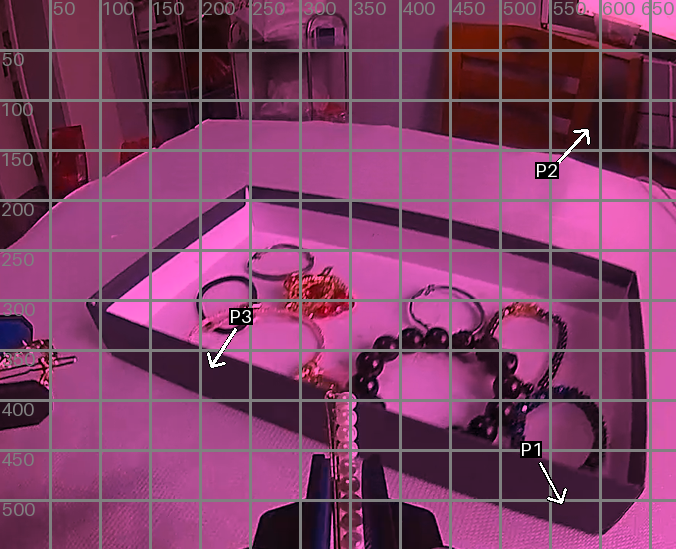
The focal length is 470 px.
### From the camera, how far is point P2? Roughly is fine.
104 cm

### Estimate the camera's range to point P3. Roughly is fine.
21 cm

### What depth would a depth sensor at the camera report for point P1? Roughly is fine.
16 cm

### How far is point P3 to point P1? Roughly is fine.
17 cm

